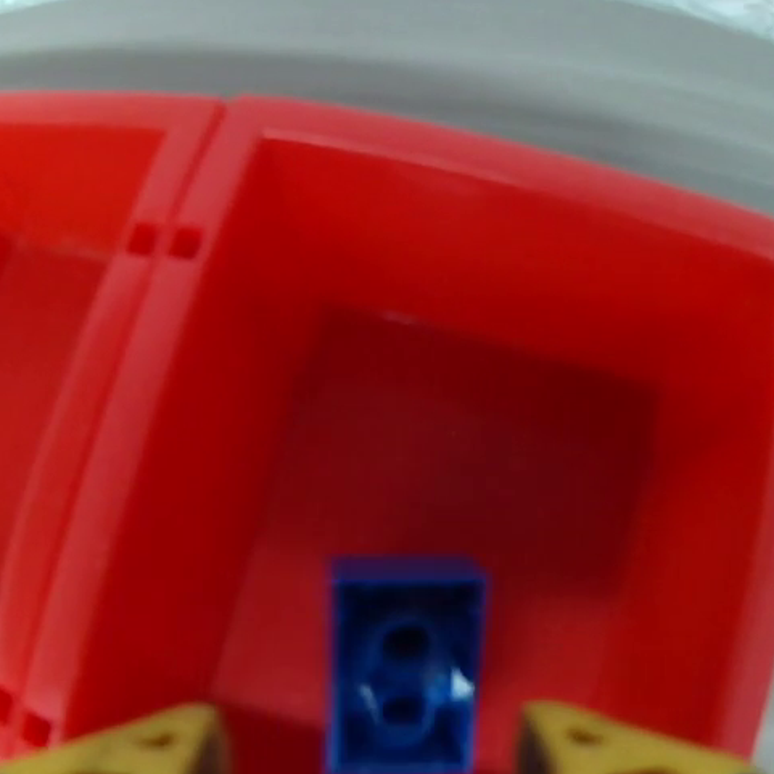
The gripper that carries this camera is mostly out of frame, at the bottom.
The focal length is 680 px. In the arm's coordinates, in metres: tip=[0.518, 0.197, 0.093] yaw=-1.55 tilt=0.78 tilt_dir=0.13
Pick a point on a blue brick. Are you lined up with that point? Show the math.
Blue brick: pixel (404, 668)
Spot straight below the gripper: (414, 695)
Offset right in the image ≈ -0.002 m
Offset up in the image ≈ 0.006 m
Image right, in the arm's axes = (cos(yaw), sin(yaw)) = (cos(-1.55), sin(-1.55)) = (0.021, -1.000)
Image up, in the arm's axes = (-sin(yaw), cos(yaw)) = (1.000, 0.021)
Move = offset right × image right + offset up × image up = -0.002 × (0.021, -1.000) + 0.006 × (1.000, 0.021) = (0.006, 0.002) m
Goal = tip + move = (0.518, 0.197) + (0.006, 0.002) = (0.524, 0.199) m
Length of the move = √(0.006² + 0.002²) = 0.006 m
Lined up (within 0.02 m)? 0.006 < 0.02, so yes
